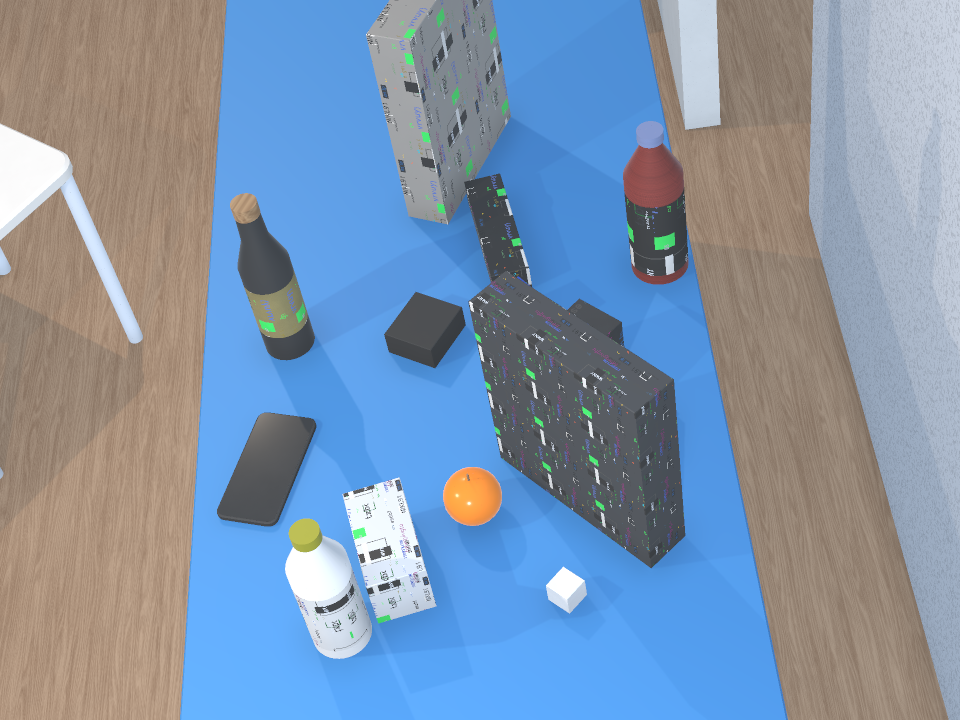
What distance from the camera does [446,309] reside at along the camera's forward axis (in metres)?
1.926

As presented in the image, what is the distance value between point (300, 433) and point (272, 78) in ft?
2.132

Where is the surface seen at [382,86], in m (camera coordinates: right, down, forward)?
(-0.113, -0.318, 1.920)

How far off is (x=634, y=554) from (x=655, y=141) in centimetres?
45.3

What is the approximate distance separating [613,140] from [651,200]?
0.297m

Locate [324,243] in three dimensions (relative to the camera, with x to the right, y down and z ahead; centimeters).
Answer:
(-19.5, -14.6, 207.3)

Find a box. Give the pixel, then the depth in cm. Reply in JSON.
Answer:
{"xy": [496, 228], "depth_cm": 199.8}

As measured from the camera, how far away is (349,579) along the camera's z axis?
5.271 feet

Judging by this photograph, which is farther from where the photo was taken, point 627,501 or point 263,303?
point 263,303

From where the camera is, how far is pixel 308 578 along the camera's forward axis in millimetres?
1577

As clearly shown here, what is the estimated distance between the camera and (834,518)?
8.905ft

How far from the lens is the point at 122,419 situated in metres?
3.067

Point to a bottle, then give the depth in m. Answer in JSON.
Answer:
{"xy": [655, 209], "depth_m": 1.857}

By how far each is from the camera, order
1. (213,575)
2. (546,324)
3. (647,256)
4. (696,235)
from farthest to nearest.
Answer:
(696,235), (647,256), (213,575), (546,324)

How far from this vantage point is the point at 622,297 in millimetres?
1946

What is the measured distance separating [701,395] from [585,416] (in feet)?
0.945

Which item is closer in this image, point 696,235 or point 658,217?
point 658,217

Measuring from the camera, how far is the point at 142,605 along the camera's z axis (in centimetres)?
278.9

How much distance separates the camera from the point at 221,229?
211.6 centimetres
